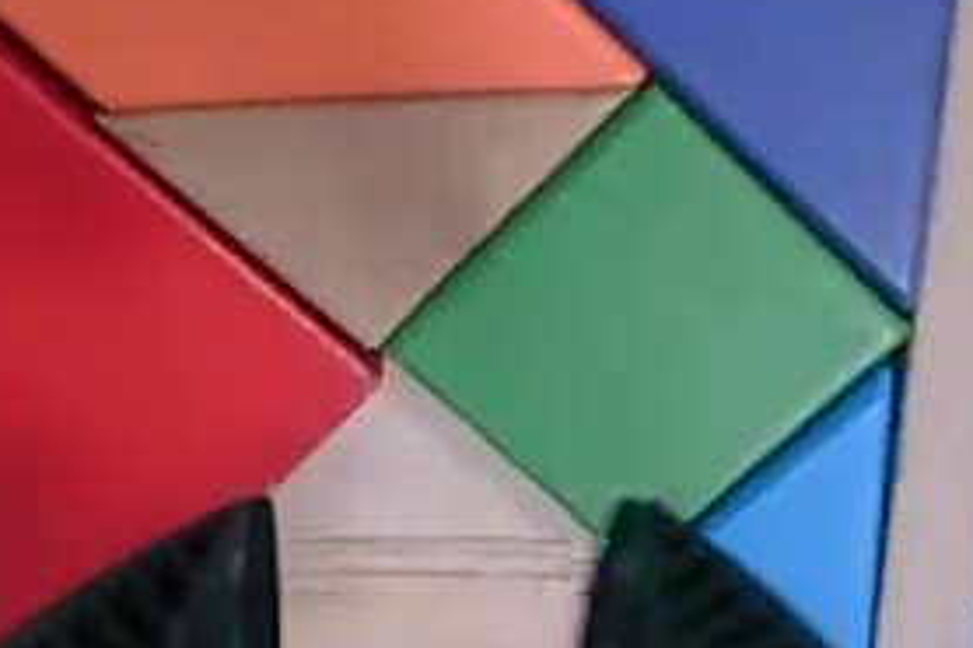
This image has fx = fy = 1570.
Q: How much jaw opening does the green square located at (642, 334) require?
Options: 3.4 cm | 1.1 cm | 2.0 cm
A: 3.4 cm
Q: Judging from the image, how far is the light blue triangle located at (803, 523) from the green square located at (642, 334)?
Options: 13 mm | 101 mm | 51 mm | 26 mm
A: 26 mm
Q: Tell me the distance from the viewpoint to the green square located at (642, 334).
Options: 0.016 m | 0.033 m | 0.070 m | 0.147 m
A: 0.147 m
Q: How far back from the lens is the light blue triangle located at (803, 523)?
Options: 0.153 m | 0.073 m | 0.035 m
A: 0.153 m
